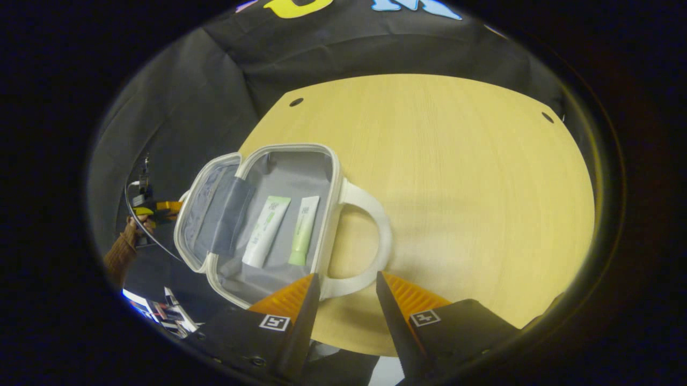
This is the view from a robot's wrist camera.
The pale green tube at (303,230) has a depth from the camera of 25 cm.
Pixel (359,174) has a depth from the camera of 28 cm.
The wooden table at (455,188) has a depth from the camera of 21 cm.
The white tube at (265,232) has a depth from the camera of 26 cm.
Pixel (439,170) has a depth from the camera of 23 cm.
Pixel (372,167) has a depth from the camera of 28 cm.
